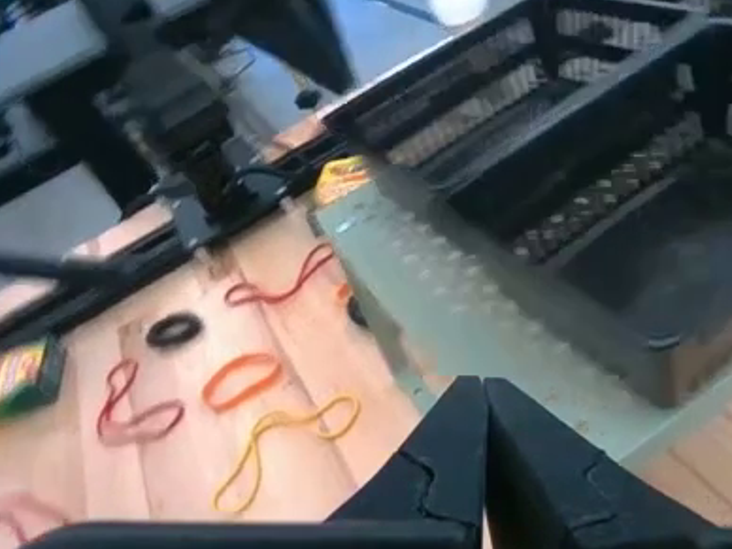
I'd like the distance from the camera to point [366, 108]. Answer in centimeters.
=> 32.1
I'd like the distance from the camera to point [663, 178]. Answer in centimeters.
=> 26.0
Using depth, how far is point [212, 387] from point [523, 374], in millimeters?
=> 360
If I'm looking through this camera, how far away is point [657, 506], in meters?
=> 0.059
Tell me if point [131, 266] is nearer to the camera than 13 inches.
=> no
